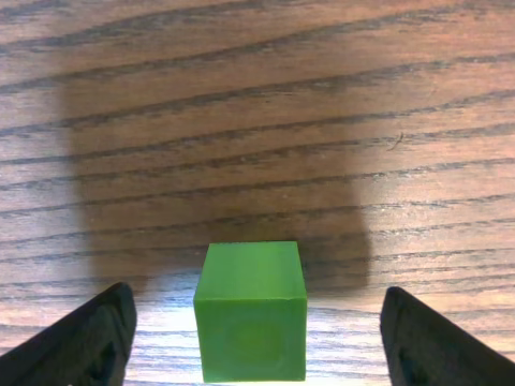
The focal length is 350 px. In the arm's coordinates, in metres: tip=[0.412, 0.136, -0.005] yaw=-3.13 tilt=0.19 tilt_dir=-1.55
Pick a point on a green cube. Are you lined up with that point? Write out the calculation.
Green cube: at (249, 311)
Spot straight below the gripper: (256, 304)
Offset right in the picture ≈ -0.002 m
Offset up in the picture ≈ 0.010 m
Picture right, in the arm's axes = (cos(yaw), sin(yaw)) = (cos(-3.13), sin(-3.13)) = (-1.000, -0.012)
Picture up, in the arm's axes = (-sin(yaw), cos(yaw)) = (0.012, -1.000)
Move = offset right × picture right + offset up × picture up = -0.002 × (-1.000, -0.012) + 0.010 × (0.012, -1.000) = (0.002, -0.010) m
Goal = tip + move = (0.412, 0.136) + (0.002, -0.010) = (0.414, 0.126) m
Length of the move = √(0.002² + (-0.010)²) = 0.010 m
Lined up (within 0.02 m)? 0.010 < 0.02, so yes
